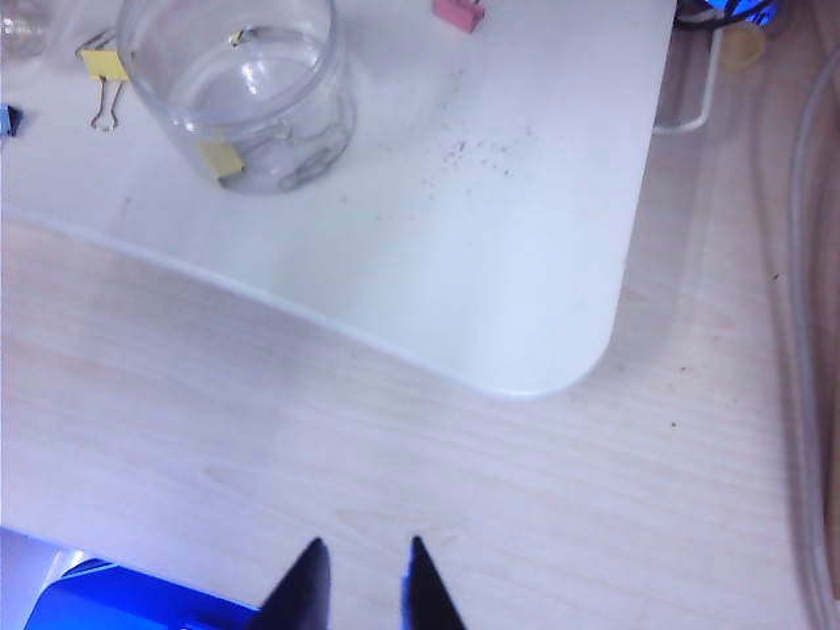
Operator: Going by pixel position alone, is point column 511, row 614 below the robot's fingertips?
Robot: yes
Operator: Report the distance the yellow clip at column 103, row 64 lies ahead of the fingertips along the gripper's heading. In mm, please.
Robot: 286
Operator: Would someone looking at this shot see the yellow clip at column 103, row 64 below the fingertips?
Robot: no
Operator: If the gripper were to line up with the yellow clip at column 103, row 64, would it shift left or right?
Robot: left
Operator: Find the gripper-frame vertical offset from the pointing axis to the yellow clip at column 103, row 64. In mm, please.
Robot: up 26
